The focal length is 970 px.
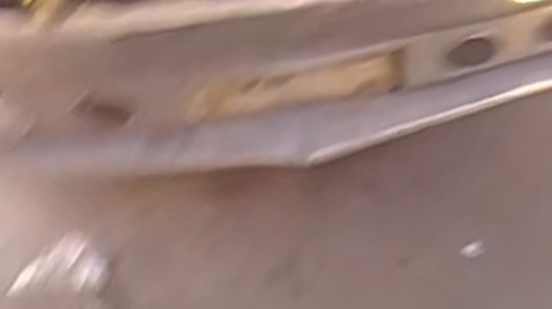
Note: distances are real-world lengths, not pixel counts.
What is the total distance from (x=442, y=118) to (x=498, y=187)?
189 mm

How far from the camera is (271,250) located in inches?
75.10

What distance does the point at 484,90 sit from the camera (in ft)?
5.986

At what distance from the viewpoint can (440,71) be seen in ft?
5.858

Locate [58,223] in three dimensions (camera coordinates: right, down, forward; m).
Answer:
(-0.402, 0.128, 1.875)

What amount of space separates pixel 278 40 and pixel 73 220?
0.523 metres

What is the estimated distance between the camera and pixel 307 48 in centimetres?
172.8

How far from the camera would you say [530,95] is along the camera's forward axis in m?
1.831

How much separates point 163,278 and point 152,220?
11.8cm

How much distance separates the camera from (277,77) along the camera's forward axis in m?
1.760

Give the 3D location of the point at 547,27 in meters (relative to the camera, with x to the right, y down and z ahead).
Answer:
(0.495, -0.233, 1.731)

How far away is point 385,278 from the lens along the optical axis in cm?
190.4

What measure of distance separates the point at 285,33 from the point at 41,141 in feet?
1.560

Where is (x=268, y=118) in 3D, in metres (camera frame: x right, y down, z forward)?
(-0.012, -0.067, 1.803)

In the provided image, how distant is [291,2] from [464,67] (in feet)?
1.180

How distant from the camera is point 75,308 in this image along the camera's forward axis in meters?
1.712

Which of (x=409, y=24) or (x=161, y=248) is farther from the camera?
(x=161, y=248)

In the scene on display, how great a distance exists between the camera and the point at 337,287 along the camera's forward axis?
75.46 inches

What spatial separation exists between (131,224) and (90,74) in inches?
12.67
